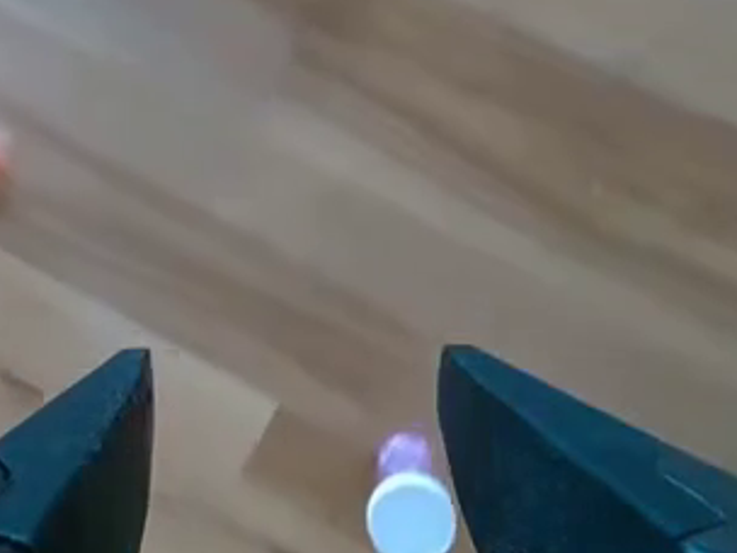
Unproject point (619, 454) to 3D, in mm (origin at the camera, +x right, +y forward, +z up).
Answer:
(23, 78, -16)

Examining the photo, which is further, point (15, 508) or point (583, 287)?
point (583, 287)

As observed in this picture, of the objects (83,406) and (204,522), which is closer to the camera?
(83,406)

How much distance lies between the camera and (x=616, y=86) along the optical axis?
294 millimetres

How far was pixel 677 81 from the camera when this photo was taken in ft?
0.963

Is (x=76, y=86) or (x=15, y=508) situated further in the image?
(x=76, y=86)

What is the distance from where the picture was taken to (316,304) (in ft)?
0.989

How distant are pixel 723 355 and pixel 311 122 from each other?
16.7 centimetres

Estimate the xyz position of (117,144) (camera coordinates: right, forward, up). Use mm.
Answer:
(-99, 298, 52)

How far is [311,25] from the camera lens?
294mm

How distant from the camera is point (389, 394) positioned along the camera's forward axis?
303mm

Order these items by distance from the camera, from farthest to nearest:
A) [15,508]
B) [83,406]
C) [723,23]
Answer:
1. [723,23]
2. [83,406]
3. [15,508]

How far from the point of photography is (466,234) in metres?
0.299

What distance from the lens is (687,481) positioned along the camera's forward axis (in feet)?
0.242

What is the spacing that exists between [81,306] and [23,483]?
0.836 ft

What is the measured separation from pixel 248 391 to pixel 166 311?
4.5 cm

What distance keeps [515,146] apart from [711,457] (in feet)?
0.424

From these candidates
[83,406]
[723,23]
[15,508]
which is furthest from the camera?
[723,23]

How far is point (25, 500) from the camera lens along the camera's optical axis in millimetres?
61

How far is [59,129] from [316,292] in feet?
0.399

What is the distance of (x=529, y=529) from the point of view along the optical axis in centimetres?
8.6

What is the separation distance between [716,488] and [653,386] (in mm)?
240

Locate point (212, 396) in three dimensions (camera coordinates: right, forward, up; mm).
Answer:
(-62, 305, -47)
